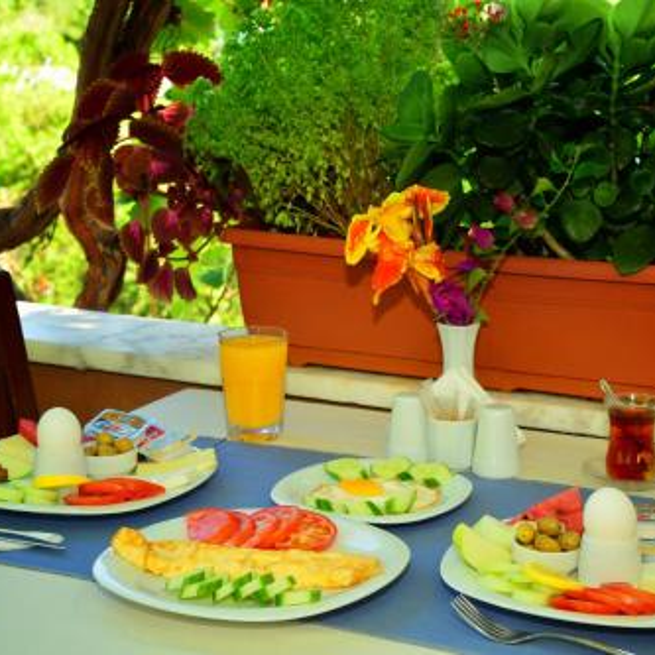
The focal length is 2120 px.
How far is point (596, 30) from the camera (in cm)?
221.2
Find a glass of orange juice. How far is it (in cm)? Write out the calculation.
Location: (254, 380)
Edge pixels: (254, 327), (254, 439)
Size in the image = 439 - 327 = 112 px
Actual size: about 11.9 cm
Depth = focal length * actual size / size in the image = 2120 * 11.9 / 112 = 225.2 cm
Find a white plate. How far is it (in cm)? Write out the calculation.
Location: (329, 600)
Edge pixels: (101, 585), (408, 561)
Size in the image = sqrt((408 - 101)^2 + (585 - 561)^2) = 308 px
Actual size: about 26.5 cm
Depth = focal length * actual size / size in the image = 2120 * 26.5 / 308 = 182.4 cm
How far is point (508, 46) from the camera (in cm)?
227.1
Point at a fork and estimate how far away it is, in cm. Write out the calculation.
Location: (520, 634)
Edge pixels: (453, 608), (632, 654)
Size in the image = sqrt((632 - 453)^2 + (654 - 608)^2) = 185 px
Actual size: about 15.1 cm
Depth = focal length * actual size / size in the image = 2120 * 15.1 / 185 = 173.0 cm
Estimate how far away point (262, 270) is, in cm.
246.9
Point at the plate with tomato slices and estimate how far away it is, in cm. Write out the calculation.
Location: (266, 541)
Edge pixels: (93, 569), (408, 549)
Size in the image = sqrt((408 - 93)^2 + (569 - 549)^2) = 316 px
Actual size: about 27.9 cm
Depth = focal length * actual size / size in the image = 2120 * 27.9 / 316 = 187.2 cm
